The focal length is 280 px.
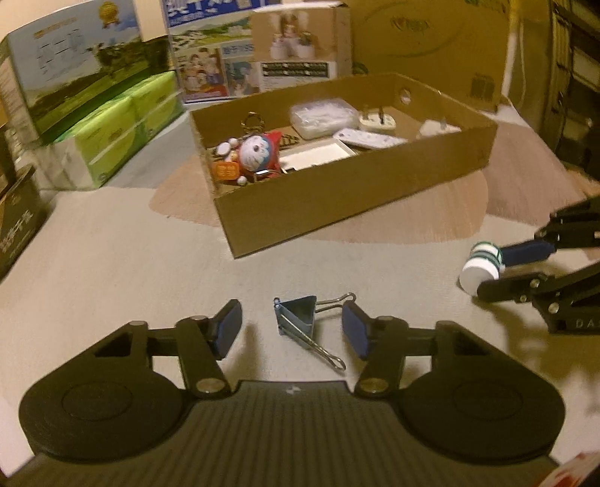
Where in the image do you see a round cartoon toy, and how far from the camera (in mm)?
(259,153), 270 mm

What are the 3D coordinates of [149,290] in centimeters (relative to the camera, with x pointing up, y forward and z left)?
(-4.5, 21.2, 12.1)

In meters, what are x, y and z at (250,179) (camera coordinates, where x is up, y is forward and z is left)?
(0.063, 0.296, 0.045)

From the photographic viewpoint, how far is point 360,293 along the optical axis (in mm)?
198

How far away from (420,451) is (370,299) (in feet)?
0.523

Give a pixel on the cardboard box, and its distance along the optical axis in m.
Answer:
(356, 209), 0.246 m

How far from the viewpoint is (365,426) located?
0.152ft

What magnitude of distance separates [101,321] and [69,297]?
0.203 feet

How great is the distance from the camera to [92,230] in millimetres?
274

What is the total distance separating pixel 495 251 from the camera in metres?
0.170

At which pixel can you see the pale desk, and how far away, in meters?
[113,262], 0.236 meters

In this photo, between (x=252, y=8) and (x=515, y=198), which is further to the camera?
(x=252, y=8)

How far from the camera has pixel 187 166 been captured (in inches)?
13.43

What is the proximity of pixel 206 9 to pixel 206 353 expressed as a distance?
1.850 ft

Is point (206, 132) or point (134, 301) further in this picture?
point (206, 132)

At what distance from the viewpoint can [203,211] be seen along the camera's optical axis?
10.83 inches

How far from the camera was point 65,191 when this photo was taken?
35.6 centimetres

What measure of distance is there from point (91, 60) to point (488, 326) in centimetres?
60.9

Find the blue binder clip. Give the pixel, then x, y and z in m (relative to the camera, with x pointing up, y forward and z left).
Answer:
(300,318), at (-0.044, 0.146, -0.004)

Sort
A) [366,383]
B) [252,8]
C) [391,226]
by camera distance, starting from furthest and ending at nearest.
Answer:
[252,8], [391,226], [366,383]

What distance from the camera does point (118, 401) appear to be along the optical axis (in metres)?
0.047
